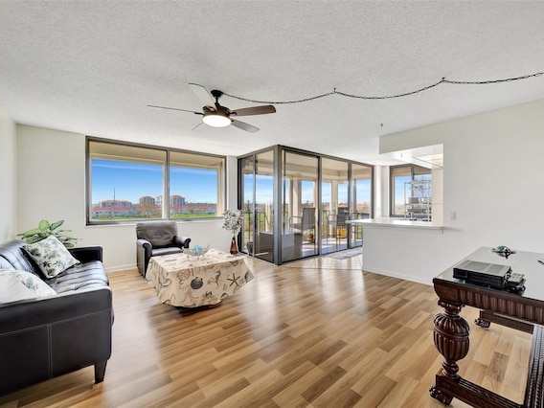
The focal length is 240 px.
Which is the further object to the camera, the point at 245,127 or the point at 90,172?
the point at 90,172

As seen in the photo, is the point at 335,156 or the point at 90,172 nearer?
the point at 90,172

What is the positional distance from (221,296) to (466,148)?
3.89 meters

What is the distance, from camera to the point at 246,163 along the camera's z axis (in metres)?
6.14

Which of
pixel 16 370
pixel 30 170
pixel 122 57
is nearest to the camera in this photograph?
pixel 16 370

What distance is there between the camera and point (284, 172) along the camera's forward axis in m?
5.29

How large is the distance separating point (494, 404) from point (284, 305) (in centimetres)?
204

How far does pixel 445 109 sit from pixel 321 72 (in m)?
2.00

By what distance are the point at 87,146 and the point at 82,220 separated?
54.3 inches

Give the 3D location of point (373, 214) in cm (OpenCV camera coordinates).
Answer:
(320, 31, 750)

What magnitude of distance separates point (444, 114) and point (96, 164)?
5965mm

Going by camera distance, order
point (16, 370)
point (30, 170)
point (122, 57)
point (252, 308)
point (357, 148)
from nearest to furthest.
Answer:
point (16, 370)
point (122, 57)
point (252, 308)
point (30, 170)
point (357, 148)

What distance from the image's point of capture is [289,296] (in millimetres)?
3310

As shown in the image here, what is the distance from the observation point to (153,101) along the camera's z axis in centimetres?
296

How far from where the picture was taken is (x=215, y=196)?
6.24 metres

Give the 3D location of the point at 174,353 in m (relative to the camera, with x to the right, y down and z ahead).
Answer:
(-0.82, 1.28, 2.12)

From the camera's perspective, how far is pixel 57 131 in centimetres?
432

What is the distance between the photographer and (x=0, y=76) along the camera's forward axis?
2444 millimetres

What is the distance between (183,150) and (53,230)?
8.93ft

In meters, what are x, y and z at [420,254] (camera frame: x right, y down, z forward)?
(2.40, 0.81, 3.80)

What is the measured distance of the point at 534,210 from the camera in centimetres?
278

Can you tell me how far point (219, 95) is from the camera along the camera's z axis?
2.69 m

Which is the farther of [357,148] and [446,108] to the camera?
[357,148]
